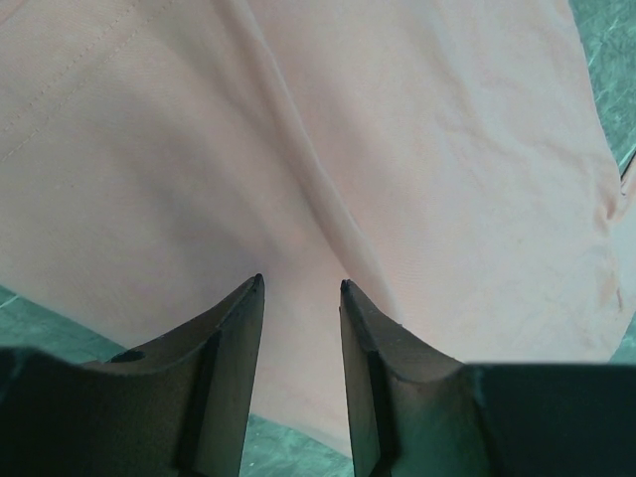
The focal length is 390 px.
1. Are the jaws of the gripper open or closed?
Slightly open
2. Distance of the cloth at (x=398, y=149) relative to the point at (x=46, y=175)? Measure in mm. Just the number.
170
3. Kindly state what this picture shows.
The picture shows a dark two-fingered gripper positioned over a pale pink fabric item lying on a green surface.
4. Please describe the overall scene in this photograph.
A large, pale pink piece of fabric with a long raised crease lies across a green, mottled surface. Two dark gripper fingers extend into view from the bottom of the image, with a gap between their tips. Parts of the green surface are visible around the edges of the fabric.
